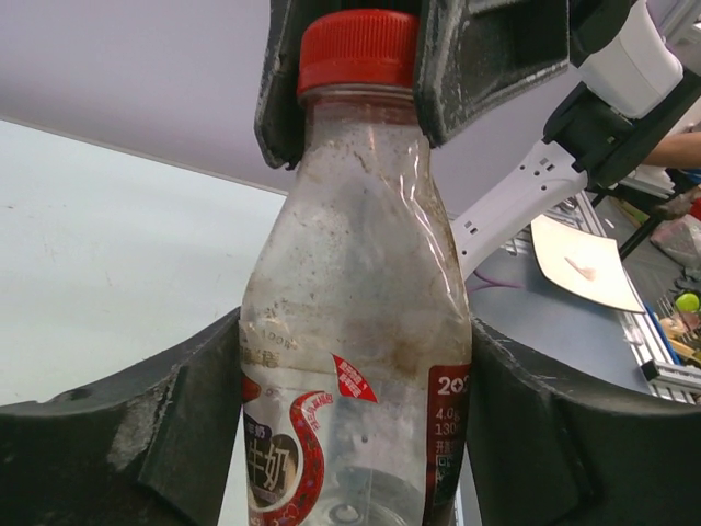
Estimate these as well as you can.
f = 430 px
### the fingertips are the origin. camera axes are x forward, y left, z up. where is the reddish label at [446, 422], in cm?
(-4.0, -2.5, -2.2)

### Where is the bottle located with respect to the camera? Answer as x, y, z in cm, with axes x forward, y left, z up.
(10.6, -0.1, -1.9)

